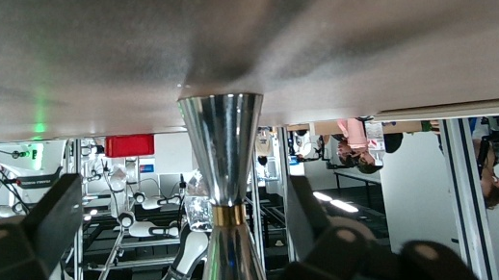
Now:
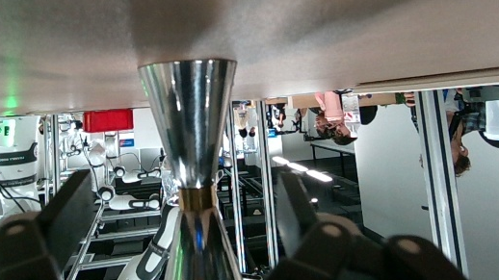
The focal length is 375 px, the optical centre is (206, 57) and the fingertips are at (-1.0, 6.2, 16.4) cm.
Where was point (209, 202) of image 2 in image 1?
[239, 219]
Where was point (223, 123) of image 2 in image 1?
[251, 149]
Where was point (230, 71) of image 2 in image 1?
[258, 103]
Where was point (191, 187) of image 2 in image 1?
[224, 205]
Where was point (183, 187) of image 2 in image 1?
[217, 204]
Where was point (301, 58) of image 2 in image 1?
[320, 89]
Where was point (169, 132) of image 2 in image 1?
[205, 156]
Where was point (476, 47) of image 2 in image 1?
[490, 78]
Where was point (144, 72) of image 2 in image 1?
[183, 104]
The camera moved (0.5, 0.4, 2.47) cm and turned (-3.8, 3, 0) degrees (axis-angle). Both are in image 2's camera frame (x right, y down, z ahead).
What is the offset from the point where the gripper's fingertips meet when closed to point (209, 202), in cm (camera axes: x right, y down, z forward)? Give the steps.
In image 1: (239, 219)
Lens distortion: small
Without the rotation = (239, 219) rotated by (3.8, -3, 0) degrees = (219, 190)
Shift in y = 190 − 202 = -12 px
Pixels from centre = 190 − 57 = 133 px
Depth = (focal length × move down − pixels from centre × move ahead) ÷ shift = (375 × 0.4 − 133 × 2.47) ÷ (-12) = (150 − 328.51) ÷ (-12) = -178.51 ÷ (-12) = 14.9 cm
Right of the camera = (x − centre x) × depth ÷ focal length = (209 − 206) × 14.9 ÷ 375 = 0.1 cm
Down from the camera = (y − centre y) × depth ÷ focal length = (202 − 57) × 14.9 ÷ 375 = 5.8 cm
Offset = (right, down, depth) − fingertips = (0.1, 5.8, 14.9) − (-1.0, 6.2, 16.4) = (1.1, -0.4, -1.5) cm
Is that point where the fingertips would close? yes
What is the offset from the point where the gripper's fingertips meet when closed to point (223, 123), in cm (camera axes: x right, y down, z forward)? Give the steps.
In image 1: (251, 149)
Lens distortion: small
Without the rotation = (251, 149) rotated by (3.8, -3, 0) degrees = (231, 123)
Shift in x = 231 − 223 = 8 px, too small to triangulate
Depth ≈ 15.2 cm
Right of the camera = (x − centre x) × depth ÷ focal length = (223 − 206) × 15.2 ÷ 375 = 0.7 cm
Down from the camera = (y − centre y) × depth ÷ focal length = (123 − 57) × 15.2 ÷ 375 = 2.7 cm
Offset = (right, down, depth) − fingertips = (0.7, 2.7, 15.2) − (-1.0, 6.2, 16.4) = (1.7, -3.5, -1.2) cm
Is that point where the fingertips would close? no
